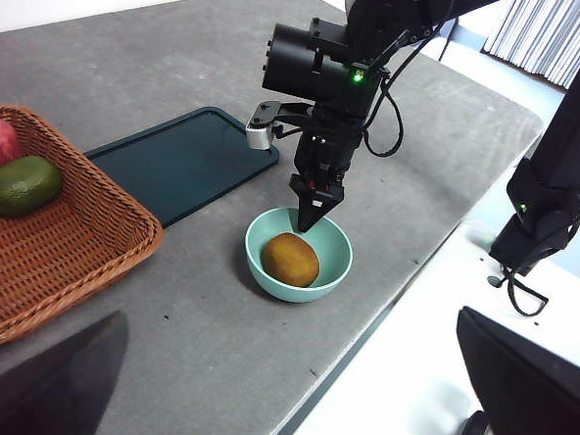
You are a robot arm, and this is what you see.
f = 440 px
The depth of the dark flat rectangular plate seen at (x=185, y=160) is 63 centimetres.
The distance between the camera and the spot at (x=221, y=350) comes out to 44 centimetres.
A straight line from the dark flat rectangular plate seen at (x=185, y=160) to the spot at (x=348, y=151) would be 27 centimetres long.
The distance from the spot at (x=412, y=295) to the spot at (x=481, y=254) is 14 centimetres.
For the spot at (x=133, y=9) versus the spot at (x=481, y=254), the deeper object is the spot at (x=133, y=9).
